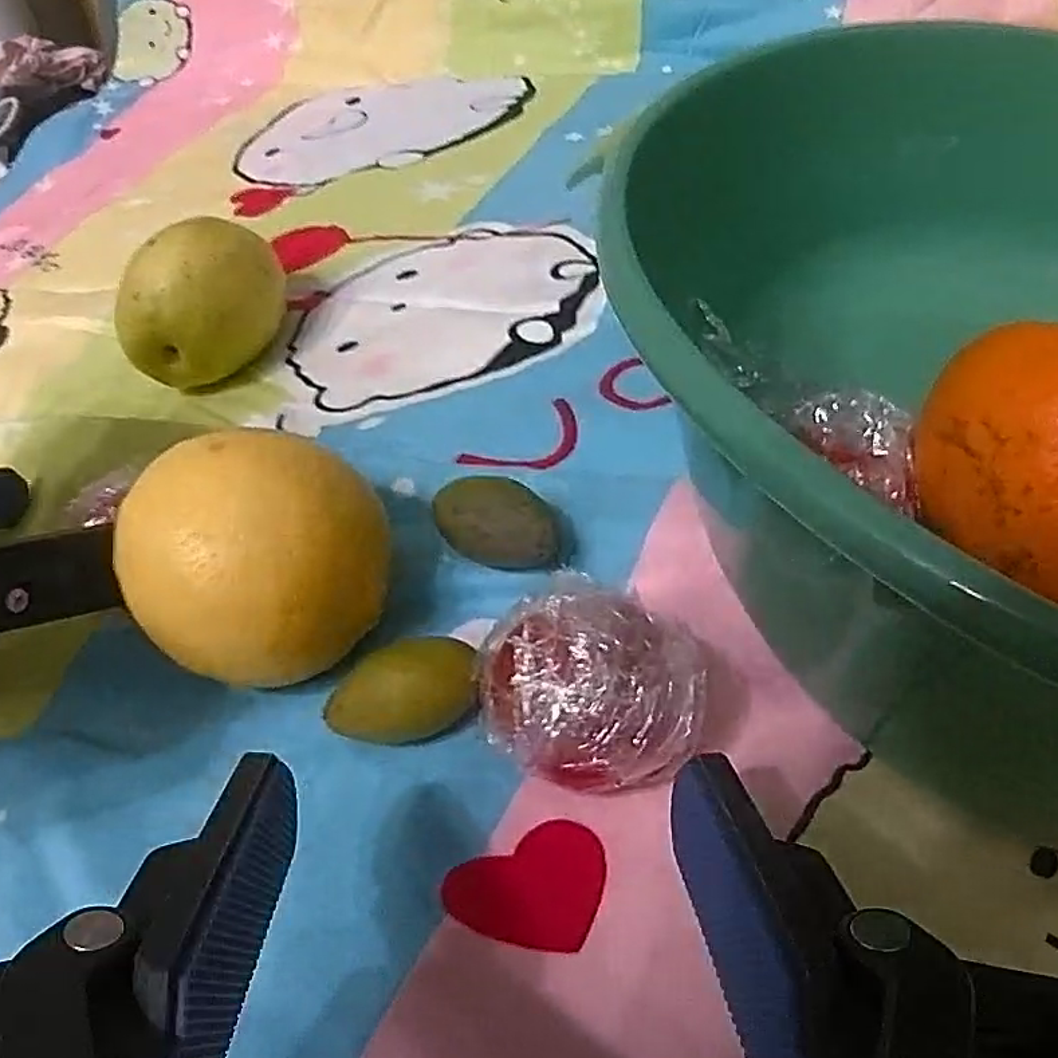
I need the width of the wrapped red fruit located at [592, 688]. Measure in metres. 0.038 metres.
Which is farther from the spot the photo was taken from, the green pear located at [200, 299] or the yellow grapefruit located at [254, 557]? The green pear.
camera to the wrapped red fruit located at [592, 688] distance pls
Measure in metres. 0.126 metres.
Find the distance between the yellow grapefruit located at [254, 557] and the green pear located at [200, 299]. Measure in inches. 4.9 inches.
